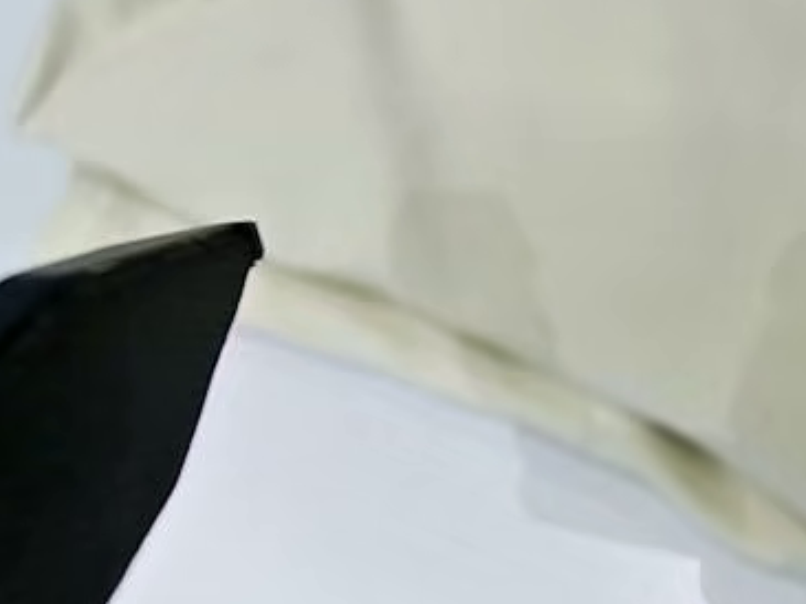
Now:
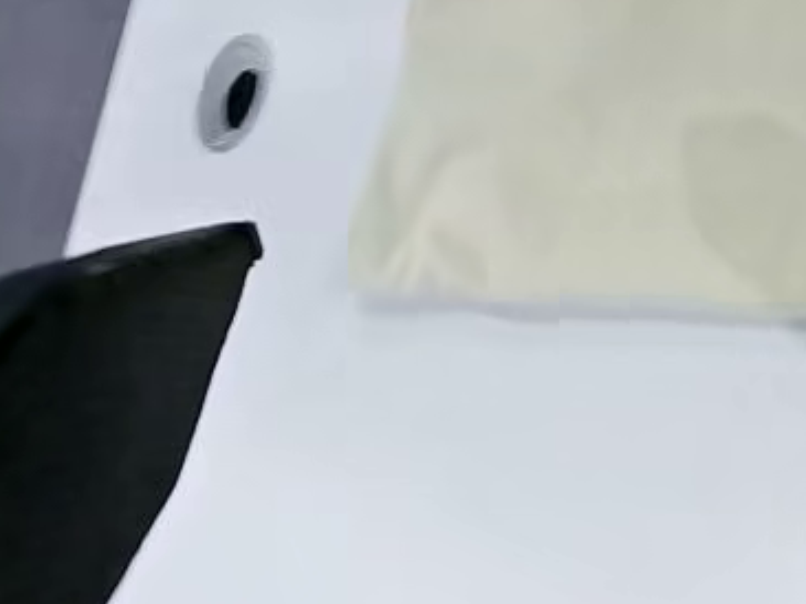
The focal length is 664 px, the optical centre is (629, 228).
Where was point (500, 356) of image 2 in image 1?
hidden
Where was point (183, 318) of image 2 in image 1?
on the gripper
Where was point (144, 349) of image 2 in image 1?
on the gripper
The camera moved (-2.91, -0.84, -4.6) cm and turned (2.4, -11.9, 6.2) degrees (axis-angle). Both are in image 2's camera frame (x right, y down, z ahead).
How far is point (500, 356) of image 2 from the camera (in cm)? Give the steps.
Same point in image 1: hidden, so can't triangulate
Estimated depth ~ 23.0 cm
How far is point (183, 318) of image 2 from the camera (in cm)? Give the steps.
Same point in image 1: it moves with the camera, so can't triangulate
Estimated depth ~ 8.4 cm
